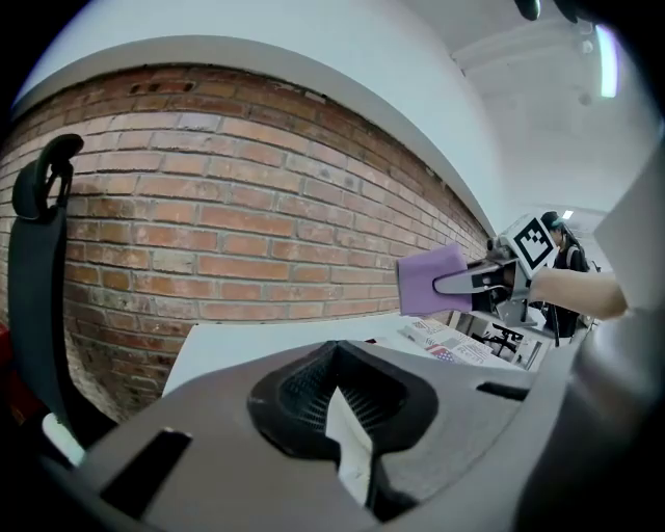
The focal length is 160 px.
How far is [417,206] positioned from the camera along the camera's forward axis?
2.085ft

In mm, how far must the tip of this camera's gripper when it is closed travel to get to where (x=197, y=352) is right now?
338

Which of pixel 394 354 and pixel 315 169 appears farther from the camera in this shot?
pixel 315 169

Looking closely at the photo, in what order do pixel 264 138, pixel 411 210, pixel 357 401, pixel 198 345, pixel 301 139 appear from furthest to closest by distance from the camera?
pixel 411 210 → pixel 301 139 → pixel 264 138 → pixel 198 345 → pixel 357 401

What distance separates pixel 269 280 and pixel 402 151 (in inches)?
27.68

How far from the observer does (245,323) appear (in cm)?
38.6

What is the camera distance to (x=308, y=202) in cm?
41.1

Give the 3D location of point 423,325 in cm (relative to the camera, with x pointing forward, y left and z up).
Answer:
(47.6, -30.5, -20.8)

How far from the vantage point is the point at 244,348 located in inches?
11.73

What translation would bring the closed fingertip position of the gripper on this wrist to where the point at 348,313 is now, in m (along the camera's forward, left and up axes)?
(0.444, -0.044, -0.122)

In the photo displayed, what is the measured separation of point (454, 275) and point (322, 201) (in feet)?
1.218

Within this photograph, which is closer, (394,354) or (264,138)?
(394,354)

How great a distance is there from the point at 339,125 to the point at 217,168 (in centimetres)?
38.1

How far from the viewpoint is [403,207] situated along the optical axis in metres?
0.593

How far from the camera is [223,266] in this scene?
13.36 inches

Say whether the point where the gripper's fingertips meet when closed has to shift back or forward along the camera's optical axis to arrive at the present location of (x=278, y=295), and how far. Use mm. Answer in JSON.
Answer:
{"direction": "forward", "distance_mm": 310}

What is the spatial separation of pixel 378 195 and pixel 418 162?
0.327 m

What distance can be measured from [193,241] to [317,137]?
16.98 inches

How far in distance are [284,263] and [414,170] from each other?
66.5 centimetres

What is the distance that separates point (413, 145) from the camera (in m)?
0.480

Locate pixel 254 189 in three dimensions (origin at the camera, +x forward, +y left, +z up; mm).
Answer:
(340, 197, 186)

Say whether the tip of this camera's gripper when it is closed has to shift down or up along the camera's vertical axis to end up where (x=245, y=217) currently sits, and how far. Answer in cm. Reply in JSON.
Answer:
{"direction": "up", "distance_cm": 16.9}

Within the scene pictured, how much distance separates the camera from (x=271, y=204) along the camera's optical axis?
1.206ft

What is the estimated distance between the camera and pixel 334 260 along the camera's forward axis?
0.484 m

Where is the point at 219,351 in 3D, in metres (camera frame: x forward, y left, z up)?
(0.263, 0.241, -0.183)

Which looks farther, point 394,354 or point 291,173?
point 291,173

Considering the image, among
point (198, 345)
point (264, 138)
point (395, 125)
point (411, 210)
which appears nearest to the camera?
point (198, 345)
